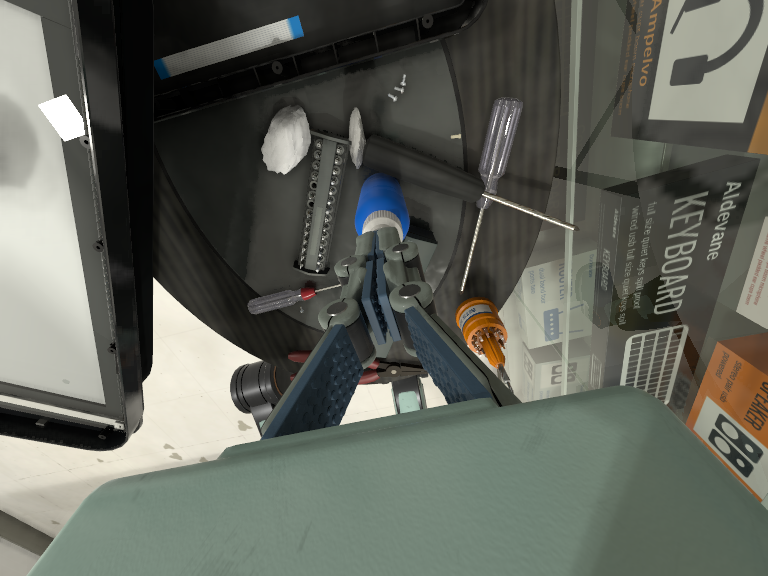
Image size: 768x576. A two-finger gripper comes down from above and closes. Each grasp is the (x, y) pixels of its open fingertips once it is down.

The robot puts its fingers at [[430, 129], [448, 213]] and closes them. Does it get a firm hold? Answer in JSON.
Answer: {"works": true}

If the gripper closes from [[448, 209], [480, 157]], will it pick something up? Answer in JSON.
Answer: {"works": true}

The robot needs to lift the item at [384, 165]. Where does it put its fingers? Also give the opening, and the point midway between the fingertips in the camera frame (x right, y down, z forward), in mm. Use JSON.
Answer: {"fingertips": [[435, 201], [460, 154]], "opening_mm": 49, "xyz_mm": [63, -108, 302]}

